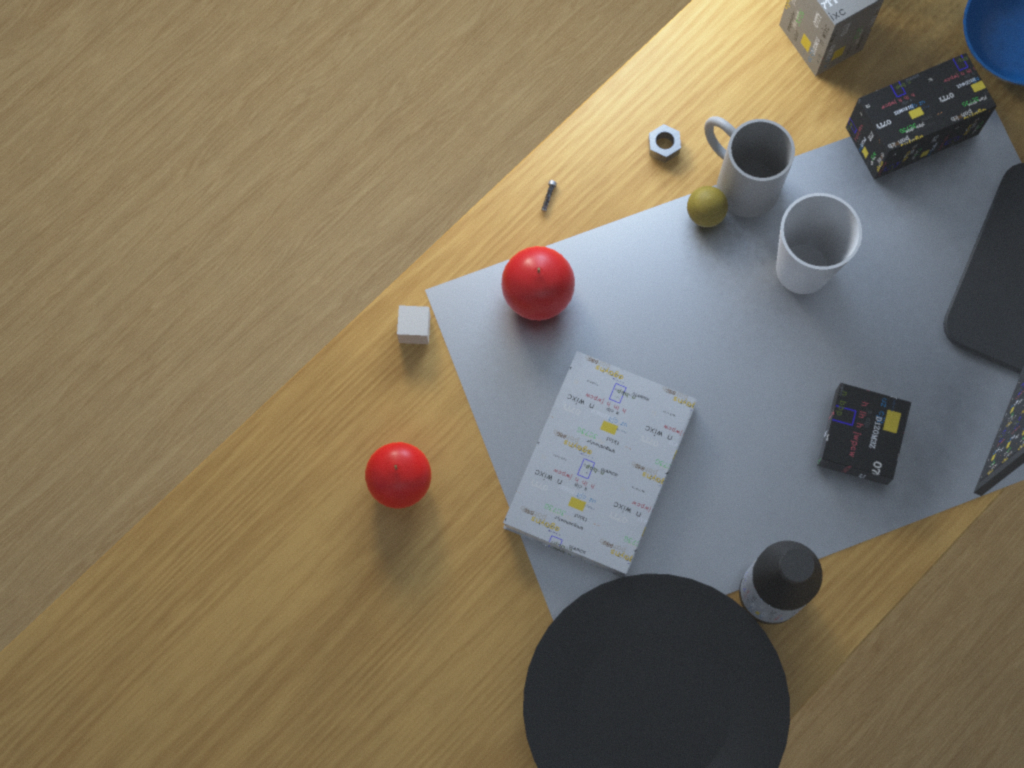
Q1. i need the depth for the ball at [707, 206]
A1. About 1.76 meters

Q2. Identify the one closer to the camera: the surface at [335, 257] or the cup at [816, 241].
A2. The cup at [816, 241]

Q3. is the camera less than 2 meters away from the plate at [656, 681]
Answer yes or no.
A3. Yes

Q4. How far from the camera would you say the block at [413, 324] is?
A4. About 1.74 meters

Q5. How far does the camera sit from the surface at [519, 639]?
A5. About 1.68 meters

Q6. i need the depth for the surface at [939, 116]
A6. About 1.75 meters

